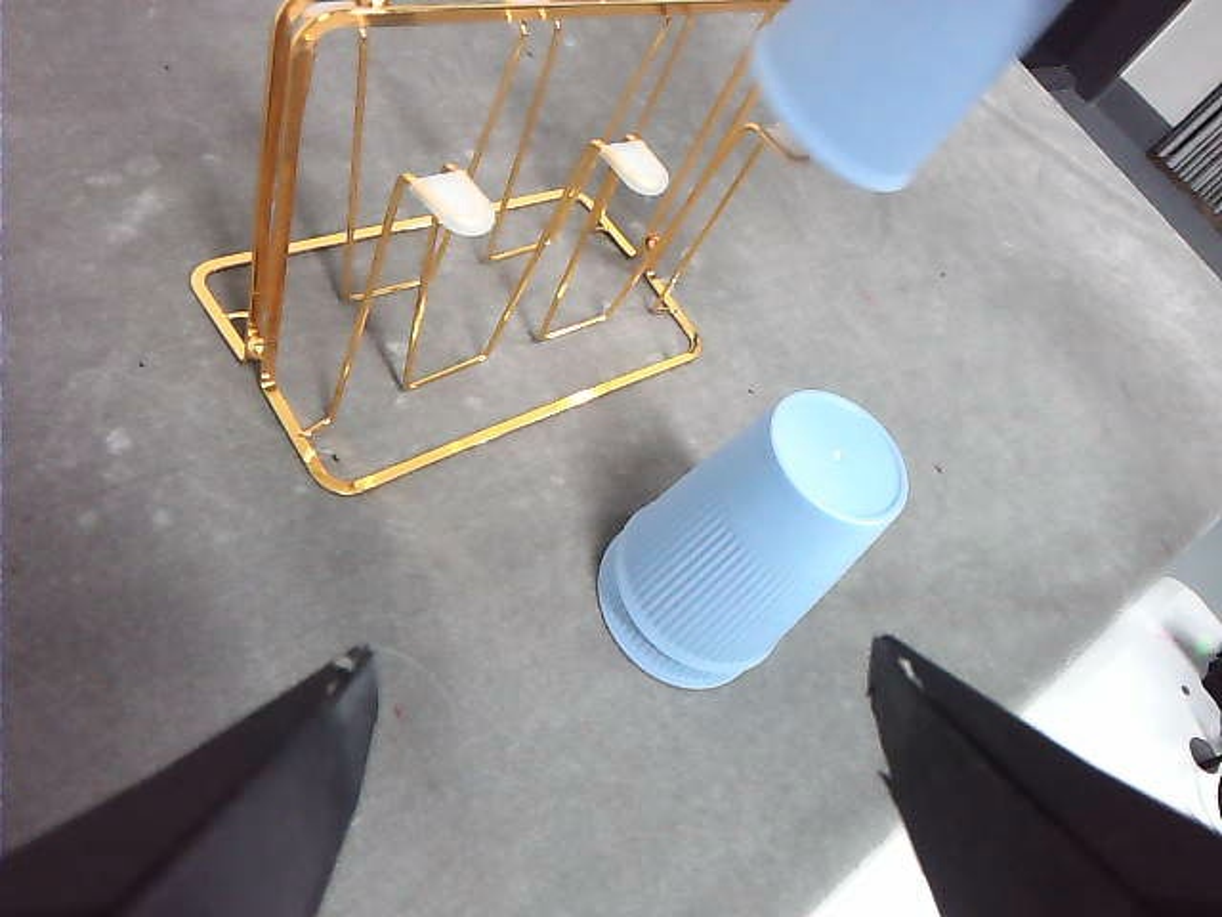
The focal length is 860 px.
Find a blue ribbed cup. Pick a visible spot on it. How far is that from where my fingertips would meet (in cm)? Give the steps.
Where the fingertips would meet: pixel (632, 668), depth: about 12.3 cm
Blue ribbed cup: pixel (715, 568), depth: about 32.0 cm
Forward = object depth - fingertip depth = 32.0 - 12.3 = 19.7 cm
Right of the fingertips: about 3.2 cm
Down from the fingertips: about 1.0 cm
Total distance = sqrt(forward^2 + right^2 + down^2) = sqrt(19.7^2 + 3.2^2 + 1.0^2) = 20.0 cm
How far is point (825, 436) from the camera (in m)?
0.30
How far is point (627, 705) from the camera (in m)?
0.36
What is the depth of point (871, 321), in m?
0.58
